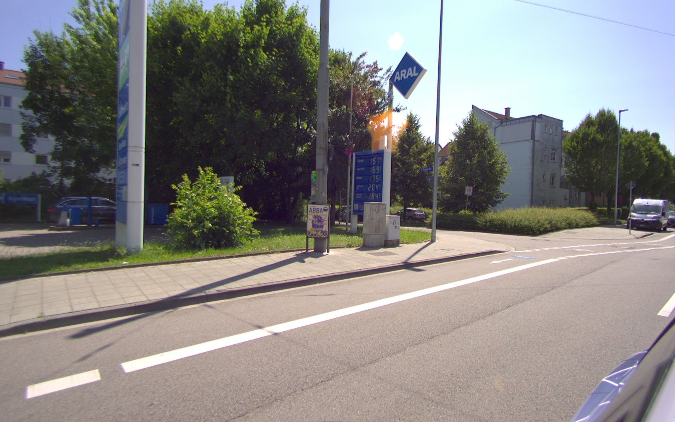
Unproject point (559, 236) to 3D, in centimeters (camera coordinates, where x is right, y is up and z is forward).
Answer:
(1306, -163, 2014)

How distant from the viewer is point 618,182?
32384 mm

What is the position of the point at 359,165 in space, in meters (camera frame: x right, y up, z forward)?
(1.12, 1.72, 14.91)

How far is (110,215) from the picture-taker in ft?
57.9

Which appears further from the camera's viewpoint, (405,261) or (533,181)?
(533,181)

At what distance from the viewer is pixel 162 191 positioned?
25.5 meters

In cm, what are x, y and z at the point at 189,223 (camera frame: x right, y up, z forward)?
(-371, -41, 904)

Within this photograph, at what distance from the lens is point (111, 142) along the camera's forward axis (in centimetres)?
1979

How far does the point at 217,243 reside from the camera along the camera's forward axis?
944 centimetres

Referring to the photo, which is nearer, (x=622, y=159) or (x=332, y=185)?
(x=332, y=185)

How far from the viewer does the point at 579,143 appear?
110ft

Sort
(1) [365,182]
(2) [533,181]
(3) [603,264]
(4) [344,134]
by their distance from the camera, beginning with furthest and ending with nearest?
(2) [533,181] > (4) [344,134] > (1) [365,182] > (3) [603,264]

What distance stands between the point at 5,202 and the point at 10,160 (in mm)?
22359

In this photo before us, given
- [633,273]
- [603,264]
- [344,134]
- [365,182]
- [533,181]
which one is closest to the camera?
[633,273]

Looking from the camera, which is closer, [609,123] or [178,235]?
[178,235]

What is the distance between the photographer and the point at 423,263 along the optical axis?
921 cm

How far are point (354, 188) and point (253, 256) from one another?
7.43 m

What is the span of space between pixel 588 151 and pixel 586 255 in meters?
26.8

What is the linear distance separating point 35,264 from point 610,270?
41.6 feet

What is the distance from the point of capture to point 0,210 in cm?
2098

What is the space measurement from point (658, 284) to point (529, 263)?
2.77m

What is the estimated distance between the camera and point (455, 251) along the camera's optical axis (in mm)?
10834

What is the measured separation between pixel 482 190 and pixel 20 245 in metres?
25.9
